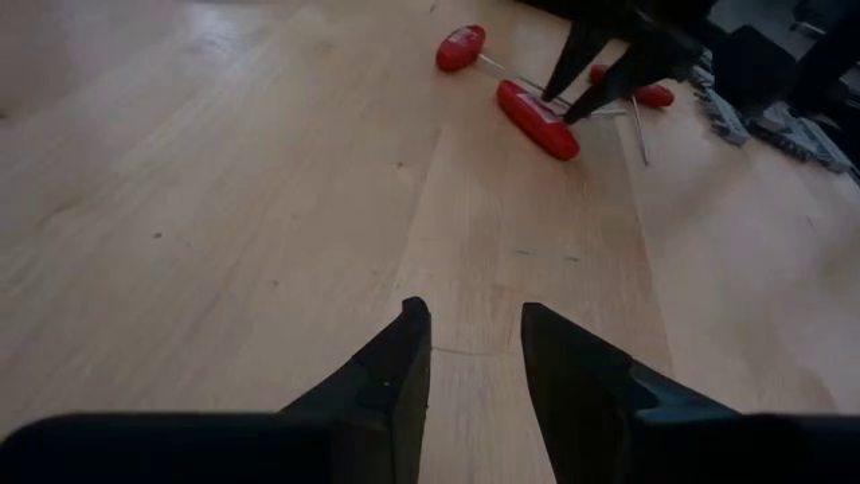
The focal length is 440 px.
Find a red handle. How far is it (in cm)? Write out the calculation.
Location: (524, 108)
Edges: (524, 132), (547, 109)
Size in the image = sqrt((547 - 524)^2 + (132 - 109)^2) = 33 px
Physical size: about 2.1 cm
Distance from the camera = focal length * physical size / size in the image = 440 * 2.1 / 33 = 28.0 cm
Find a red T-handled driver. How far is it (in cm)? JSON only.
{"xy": [655, 96], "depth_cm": 37.1}
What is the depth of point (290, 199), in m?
0.198
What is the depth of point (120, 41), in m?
0.242
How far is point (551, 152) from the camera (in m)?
0.282
